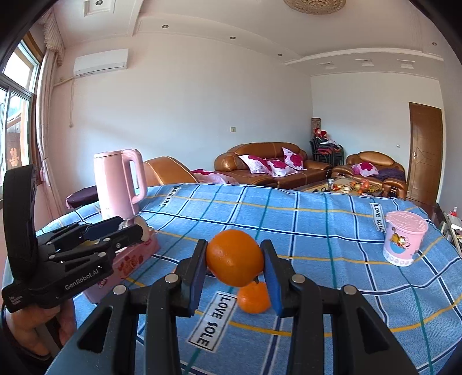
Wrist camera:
What's the actual width across the bigger orange at (233, 254)?
A. 35 millimeters
B. 17 millimeters
C. 149 millimeters
D. 72 millimeters
Answer:
A. 35 millimeters
How far away from the viewer does the bigger orange at (233, 254) sit?
A. 98 millimeters
B. 47 millimeters
C. 23 millimeters
D. 11 millimeters
Answer:
A. 98 millimeters
